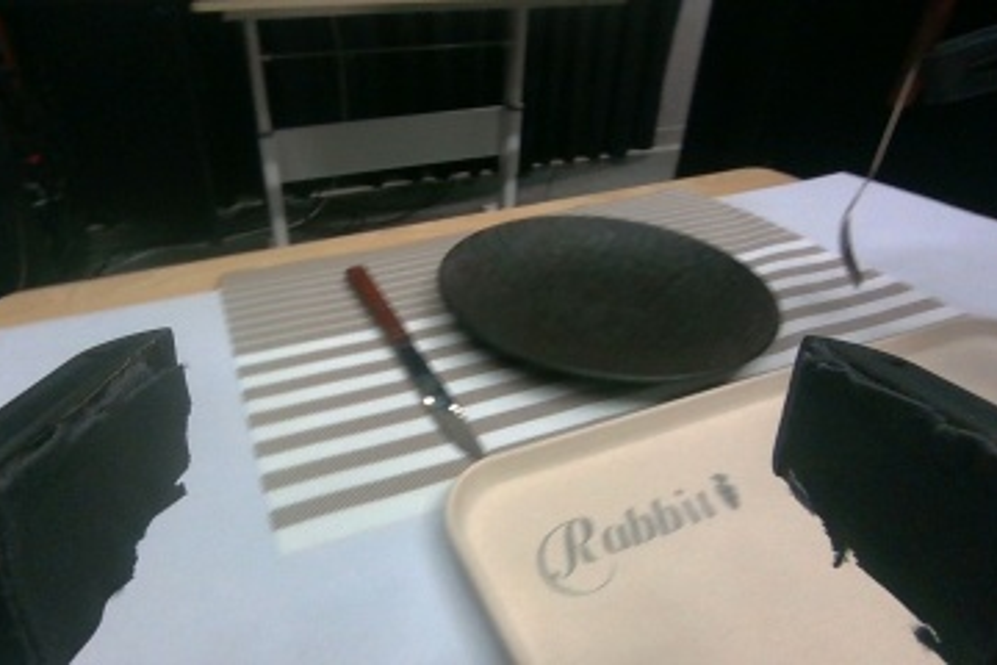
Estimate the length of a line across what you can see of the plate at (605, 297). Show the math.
Actual span ≈ 19.9 cm
Edge pixels: (441, 280), (777, 317)
Span in pixels = √((777 - 441)² + (317 - 280)²) = 338 px
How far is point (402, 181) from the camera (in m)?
2.382
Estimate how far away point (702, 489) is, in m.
0.264
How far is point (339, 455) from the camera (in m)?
0.289
